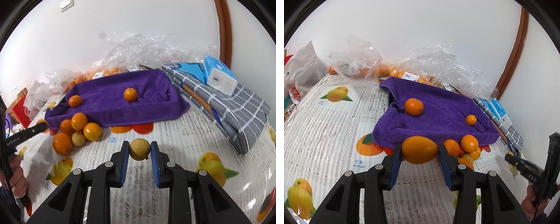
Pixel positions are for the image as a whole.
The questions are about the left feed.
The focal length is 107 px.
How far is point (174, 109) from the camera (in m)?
0.186
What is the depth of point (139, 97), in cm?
25.9
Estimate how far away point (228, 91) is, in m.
0.209
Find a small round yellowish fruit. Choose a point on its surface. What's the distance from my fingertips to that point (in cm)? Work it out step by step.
Where the fingertips would meet: at (141, 146), depth ~ 12.9 cm
Small round yellowish fruit: at (139, 149), depth ~ 10.6 cm
Ahead = object depth - fingertip depth = 10.6 - 12.9 = -2.3 cm
Right of the fingertips ~ -0.1 cm
Down from the fingertips ~ -0.3 cm
Total distance = sqrt(ahead**2 + right**2 + down**2) = sqrt((-2.3)**2 + (-0.1)**2 + (-0.3)**2) = 2.3 cm
